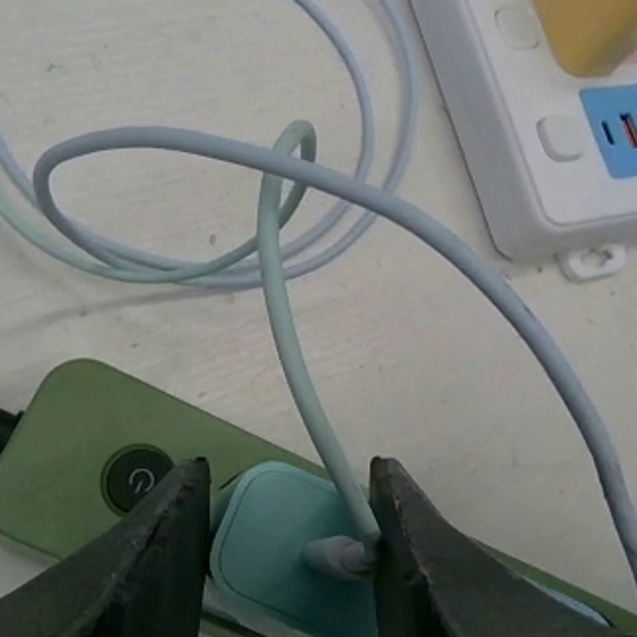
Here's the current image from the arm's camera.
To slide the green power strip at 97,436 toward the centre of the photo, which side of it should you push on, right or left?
left
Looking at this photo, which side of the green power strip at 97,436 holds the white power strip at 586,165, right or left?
right
